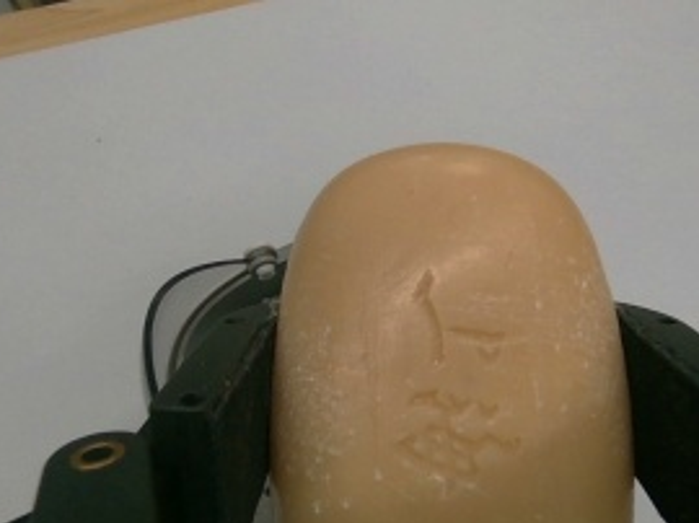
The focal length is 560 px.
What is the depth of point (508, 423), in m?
0.07
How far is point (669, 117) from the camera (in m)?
0.28
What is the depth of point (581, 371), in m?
0.08
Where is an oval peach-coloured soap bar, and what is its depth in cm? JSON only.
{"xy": [454, 418], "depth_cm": 7.2}
